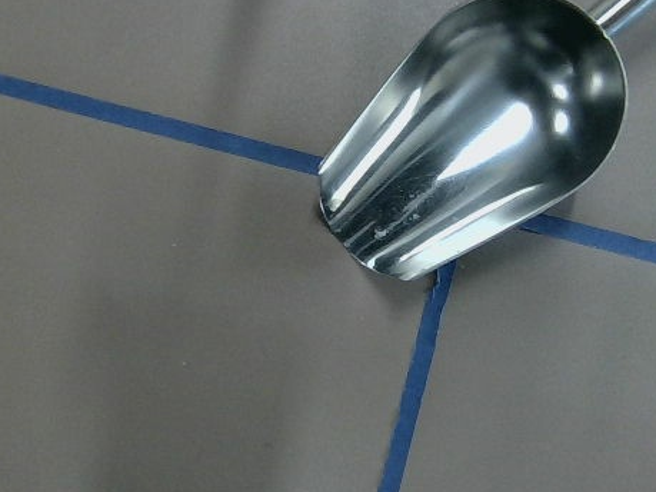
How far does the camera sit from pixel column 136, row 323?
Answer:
Approx. 32.9 cm
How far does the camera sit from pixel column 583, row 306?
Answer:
Approx. 32.6 cm
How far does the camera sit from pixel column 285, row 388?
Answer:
Approx. 32.7 cm
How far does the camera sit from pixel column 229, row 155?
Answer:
Approx. 33.2 cm
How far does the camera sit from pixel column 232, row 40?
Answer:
Approx. 33.4 cm
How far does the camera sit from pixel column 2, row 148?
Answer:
Approx. 33.4 cm
